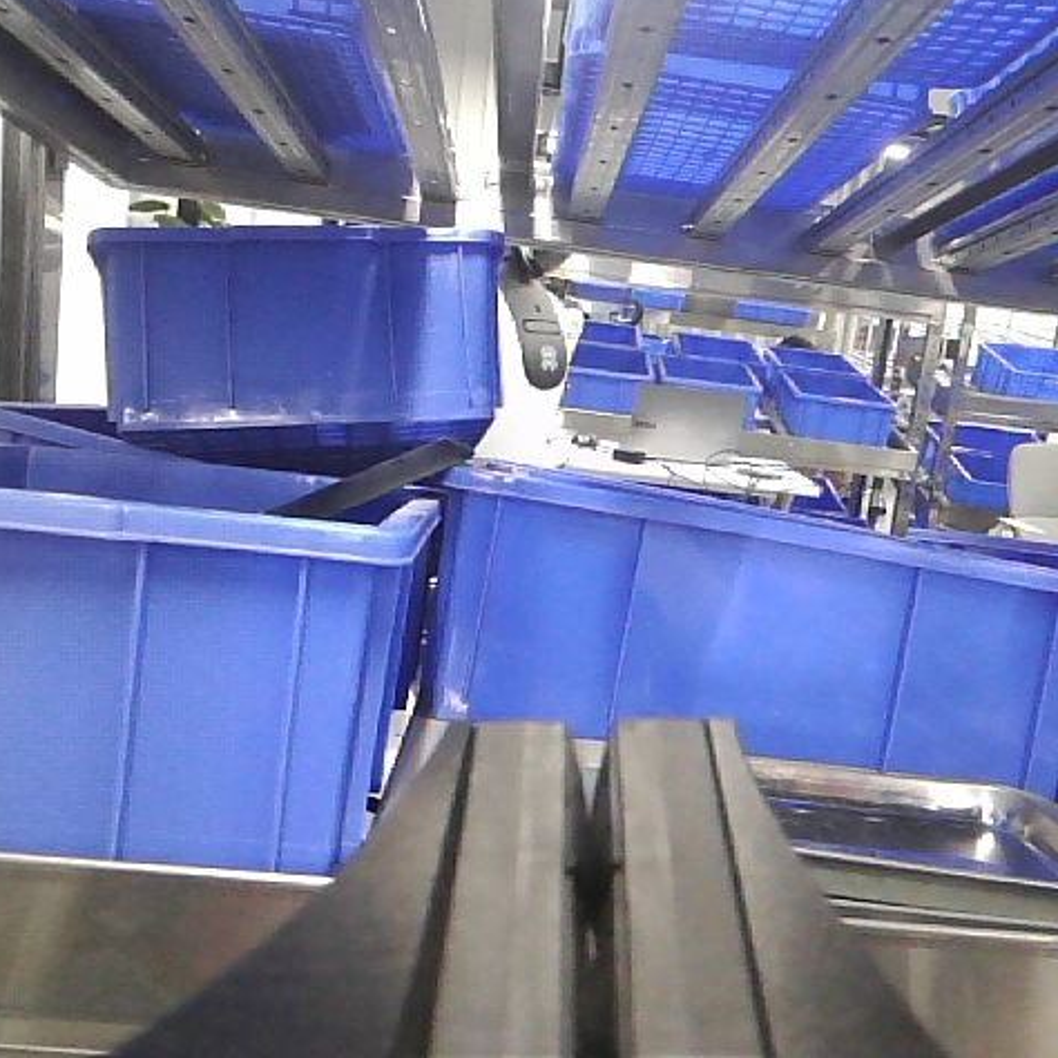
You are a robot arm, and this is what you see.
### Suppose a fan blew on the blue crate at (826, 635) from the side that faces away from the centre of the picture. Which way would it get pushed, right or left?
left

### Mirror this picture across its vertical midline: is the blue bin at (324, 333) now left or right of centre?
right

